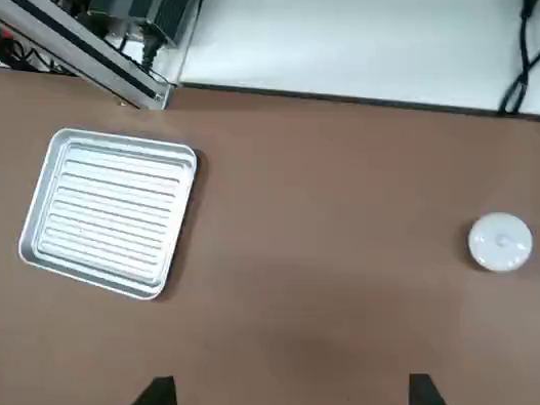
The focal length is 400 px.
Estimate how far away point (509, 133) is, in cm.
39.4
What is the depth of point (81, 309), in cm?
52.1
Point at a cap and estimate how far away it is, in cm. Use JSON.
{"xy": [500, 242], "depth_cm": 34.2}
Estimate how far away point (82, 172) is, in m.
0.552
